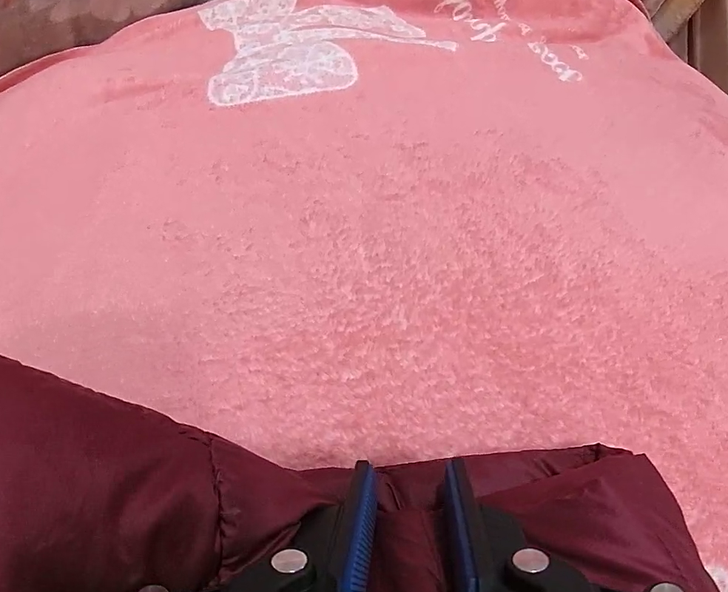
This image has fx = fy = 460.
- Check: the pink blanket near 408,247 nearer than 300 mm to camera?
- yep
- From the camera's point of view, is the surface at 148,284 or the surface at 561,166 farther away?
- the surface at 561,166
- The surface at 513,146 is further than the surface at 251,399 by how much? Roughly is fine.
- roughly 103 mm
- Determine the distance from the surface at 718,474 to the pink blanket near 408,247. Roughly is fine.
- roughly 157 mm
